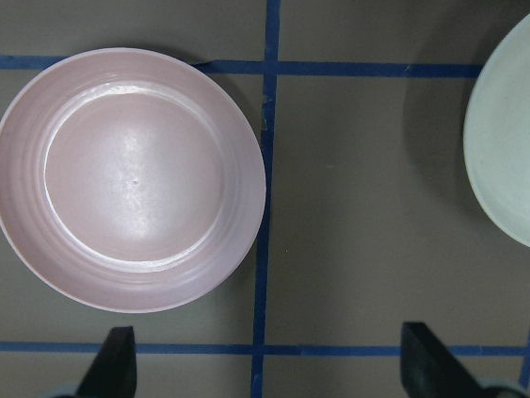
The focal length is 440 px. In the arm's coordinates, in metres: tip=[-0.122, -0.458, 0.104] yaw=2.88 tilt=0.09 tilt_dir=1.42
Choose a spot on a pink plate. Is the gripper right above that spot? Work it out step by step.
Pink plate: pixel (127, 169)
Going straight down, the gripper lands at: (245, 202)
Gap right in the image ≈ -0.093 m
Gap up in the image ≈ 0.029 m
Image right, in the arm's axes = (cos(yaw), sin(yaw)) = (cos(2.88), sin(2.88)) = (-0.966, 0.259)
Image up, in the arm's axes = (-sin(yaw), cos(yaw)) = (-0.259, -0.966)
Move = gap right × image right + gap up × image up = -0.093 × (-0.966, 0.259) + 0.029 × (-0.259, -0.966) = (0.082, -0.052) m
Goal = tip + move = (-0.122, -0.458) + (0.082, -0.052) = (-0.040, -0.510) m
Distance to move = √(0.082² + (-0.052)²) = 0.097 m
Lined up (within 0.02 m)? 0.097 ≥ 0.02, so no
